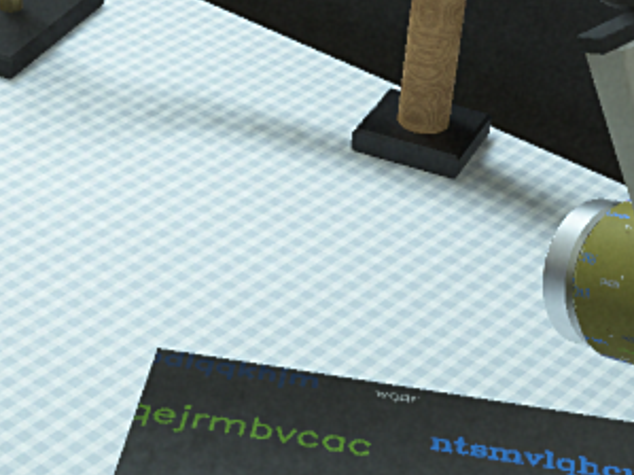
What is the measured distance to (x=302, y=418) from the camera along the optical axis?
52.4 cm

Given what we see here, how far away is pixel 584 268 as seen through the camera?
2.363 ft

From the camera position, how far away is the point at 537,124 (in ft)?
3.62

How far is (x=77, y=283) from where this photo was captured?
91.4cm

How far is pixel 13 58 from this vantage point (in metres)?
1.07

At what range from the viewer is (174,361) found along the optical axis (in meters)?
0.54

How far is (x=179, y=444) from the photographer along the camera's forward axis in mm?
510

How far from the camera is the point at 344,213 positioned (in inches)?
38.80
